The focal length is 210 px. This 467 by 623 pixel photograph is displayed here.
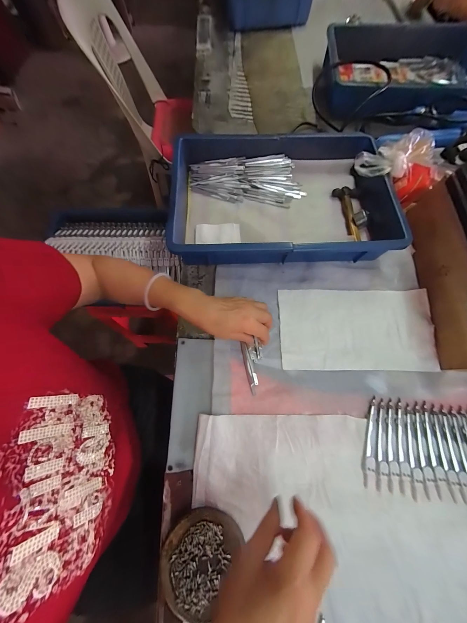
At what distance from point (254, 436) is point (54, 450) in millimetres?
251

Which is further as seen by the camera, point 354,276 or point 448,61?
point 448,61

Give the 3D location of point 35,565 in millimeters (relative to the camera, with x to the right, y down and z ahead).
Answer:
(-164, 210, 171)

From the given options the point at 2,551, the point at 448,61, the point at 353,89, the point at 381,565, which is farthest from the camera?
the point at 448,61

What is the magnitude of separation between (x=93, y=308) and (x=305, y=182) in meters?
0.65

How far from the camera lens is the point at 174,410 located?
1.123 feet

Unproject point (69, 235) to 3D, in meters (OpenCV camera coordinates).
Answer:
(-0.457, -0.211, 0.573)

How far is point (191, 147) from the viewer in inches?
17.59

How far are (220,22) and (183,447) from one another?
134.2cm

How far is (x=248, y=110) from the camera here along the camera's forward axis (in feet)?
1.94

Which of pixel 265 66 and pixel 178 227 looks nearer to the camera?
pixel 178 227

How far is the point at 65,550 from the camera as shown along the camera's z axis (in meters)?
0.19

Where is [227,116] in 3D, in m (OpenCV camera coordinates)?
(-0.017, -0.546, 0.577)

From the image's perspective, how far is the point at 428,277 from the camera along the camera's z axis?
390 millimetres

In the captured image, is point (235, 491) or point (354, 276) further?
point (354, 276)

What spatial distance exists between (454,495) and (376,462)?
4.73 inches

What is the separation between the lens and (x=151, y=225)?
61.3 cm

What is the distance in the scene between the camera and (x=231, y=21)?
72.5 cm

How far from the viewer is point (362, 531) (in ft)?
0.98

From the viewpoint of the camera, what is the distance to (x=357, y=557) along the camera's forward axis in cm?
29.0

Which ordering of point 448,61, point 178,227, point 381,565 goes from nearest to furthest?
point 381,565 < point 178,227 < point 448,61

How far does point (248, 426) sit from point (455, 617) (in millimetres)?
337

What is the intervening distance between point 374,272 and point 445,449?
0.32 meters
